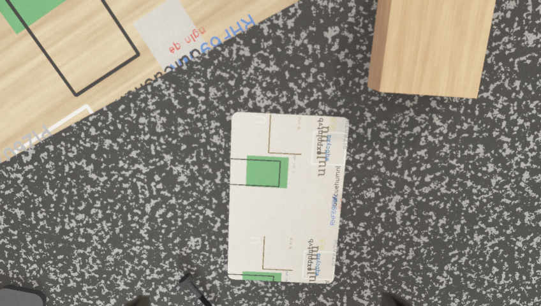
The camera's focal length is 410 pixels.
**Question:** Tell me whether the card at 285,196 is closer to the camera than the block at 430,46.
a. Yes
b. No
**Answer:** b

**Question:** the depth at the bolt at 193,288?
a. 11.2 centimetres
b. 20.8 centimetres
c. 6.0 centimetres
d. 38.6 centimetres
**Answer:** b

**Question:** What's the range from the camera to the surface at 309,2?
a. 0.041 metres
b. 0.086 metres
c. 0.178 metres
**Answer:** c

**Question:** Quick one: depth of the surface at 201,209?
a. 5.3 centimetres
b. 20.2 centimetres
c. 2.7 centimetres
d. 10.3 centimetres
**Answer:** b

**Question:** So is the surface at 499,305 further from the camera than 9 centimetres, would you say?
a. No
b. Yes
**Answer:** b

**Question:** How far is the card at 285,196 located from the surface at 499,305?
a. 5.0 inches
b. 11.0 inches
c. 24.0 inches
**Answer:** a

